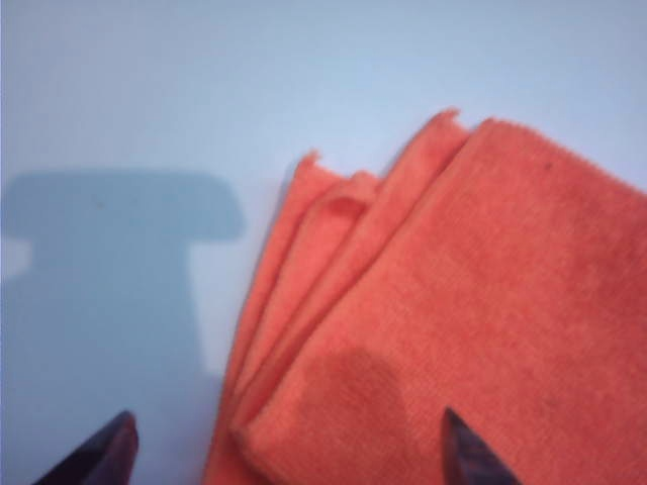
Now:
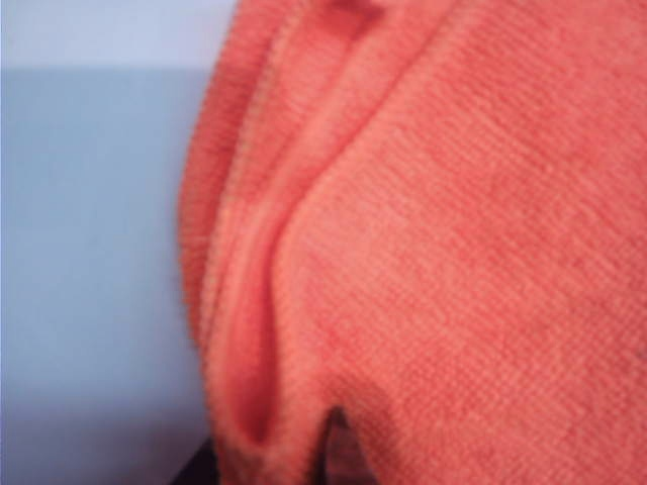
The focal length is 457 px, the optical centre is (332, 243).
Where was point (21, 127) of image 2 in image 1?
[125, 255]
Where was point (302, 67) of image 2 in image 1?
[306, 225]
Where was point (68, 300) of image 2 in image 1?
[149, 368]
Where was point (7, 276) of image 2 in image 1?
[110, 352]
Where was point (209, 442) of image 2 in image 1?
on the gripper
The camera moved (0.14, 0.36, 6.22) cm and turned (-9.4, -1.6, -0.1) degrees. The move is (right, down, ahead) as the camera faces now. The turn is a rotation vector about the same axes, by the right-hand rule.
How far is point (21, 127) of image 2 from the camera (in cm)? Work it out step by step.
Match in image 1: (125, 255)
Lens distortion: small
Without the rotation = (125, 255) rotated by (9.4, 1.6, 0.1) degrees = (138, 180)
Disparity in x = 138 - 21 = 117 px
Pixels from centre = 138 - 332 = -194 px
Depth = (focal length * move right - pixels from centre * move ahead) / disparity = (457 * 0.14 - (-194) * 6.22) / 117 = (63.98 - (-1206.68)) / 117 = 1270.66 / 117 = 10.9 cm
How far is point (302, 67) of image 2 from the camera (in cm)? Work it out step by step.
Match in image 1: (306, 225)
Lens distortion: small
Without the rotation = (306, 225) rotated by (9.4, 1.6, 0.1) degrees = (319, 149)
Disparity in y = 149 - 67 = 82 px
Pixels from centre = 149 - 243 = -94 px
Depth = (focal length * move down - pixels from centre * move ahead) / disparity = (457 * 0.36 - (-94) * 6.22) / 82 = (164.52 - (-584.68)) / 82 = 749.2 / 82 = 9.1 cm
